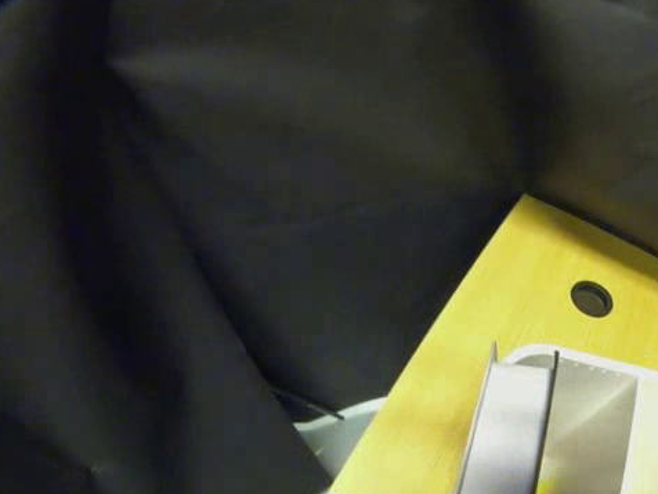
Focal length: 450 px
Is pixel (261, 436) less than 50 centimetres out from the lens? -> no
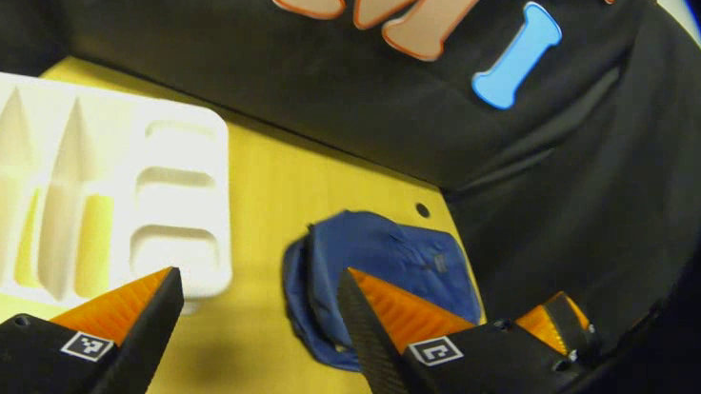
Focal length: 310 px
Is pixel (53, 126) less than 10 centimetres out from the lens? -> no
